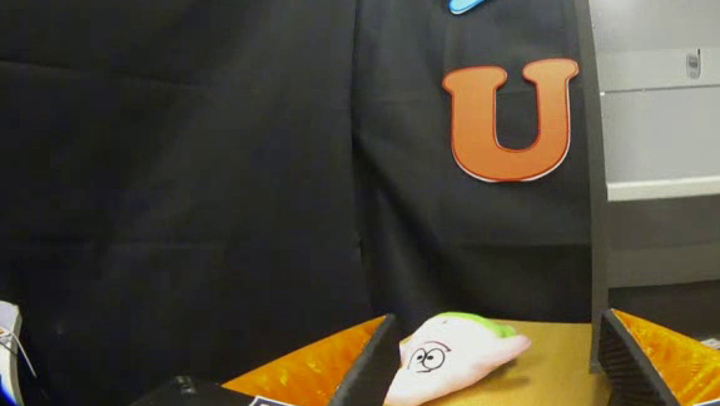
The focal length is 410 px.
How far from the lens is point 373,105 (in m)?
0.96

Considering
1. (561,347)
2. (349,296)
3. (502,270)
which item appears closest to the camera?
(561,347)

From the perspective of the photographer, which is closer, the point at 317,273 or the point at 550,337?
the point at 550,337

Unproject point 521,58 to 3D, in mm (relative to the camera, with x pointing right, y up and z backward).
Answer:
(334, 353, -753)

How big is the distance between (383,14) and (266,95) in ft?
1.33

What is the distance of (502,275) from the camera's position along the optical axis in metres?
0.81

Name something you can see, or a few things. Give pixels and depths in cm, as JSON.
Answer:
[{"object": "white plush toy", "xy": [451, 355], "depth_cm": 50.6}]

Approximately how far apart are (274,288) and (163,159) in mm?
397

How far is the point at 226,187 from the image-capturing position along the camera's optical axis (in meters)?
0.85

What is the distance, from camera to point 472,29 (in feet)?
2.74

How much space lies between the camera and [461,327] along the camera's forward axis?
1.758 feet

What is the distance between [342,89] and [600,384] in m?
0.90

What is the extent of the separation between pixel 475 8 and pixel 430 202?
546 mm

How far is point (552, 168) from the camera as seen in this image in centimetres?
70.5

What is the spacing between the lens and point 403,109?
92.3cm

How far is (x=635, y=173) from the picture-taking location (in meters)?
0.49

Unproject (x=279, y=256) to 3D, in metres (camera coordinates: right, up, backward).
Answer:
(-0.191, -0.140, -0.917)
